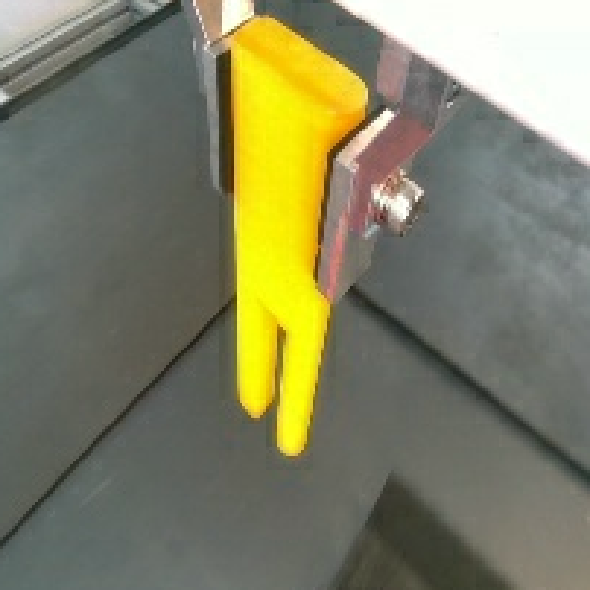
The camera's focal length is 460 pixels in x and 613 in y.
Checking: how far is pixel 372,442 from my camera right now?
40.5 centimetres
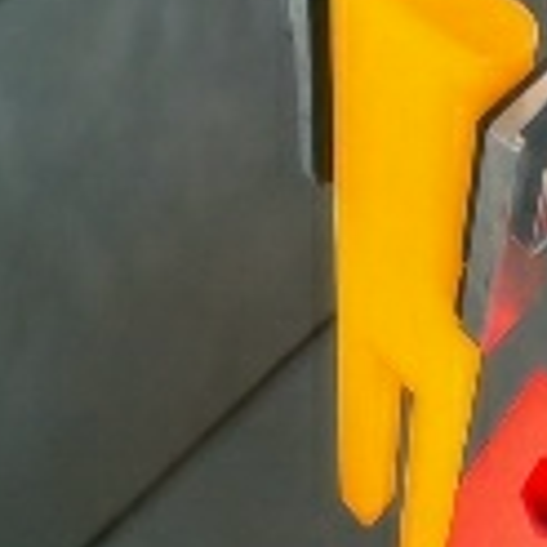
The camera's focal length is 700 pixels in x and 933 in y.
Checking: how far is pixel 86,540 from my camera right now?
39.4 centimetres
